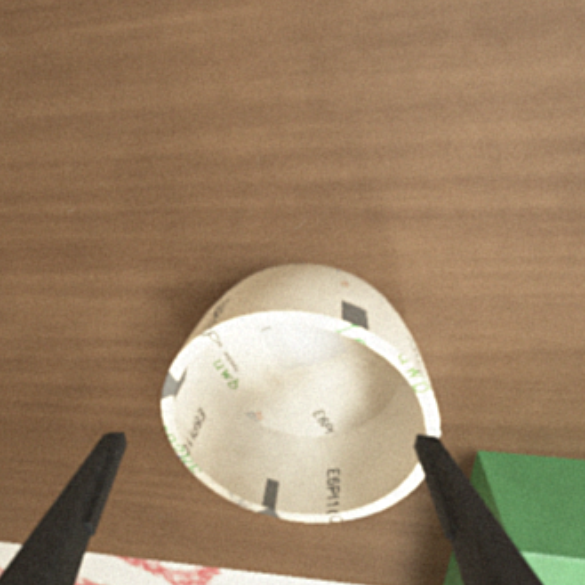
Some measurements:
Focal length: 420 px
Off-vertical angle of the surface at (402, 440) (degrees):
2
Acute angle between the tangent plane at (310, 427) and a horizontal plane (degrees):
2
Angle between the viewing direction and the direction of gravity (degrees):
28
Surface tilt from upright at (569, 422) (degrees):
90
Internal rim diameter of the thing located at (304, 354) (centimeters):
9.2
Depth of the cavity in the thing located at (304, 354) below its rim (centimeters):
4.1
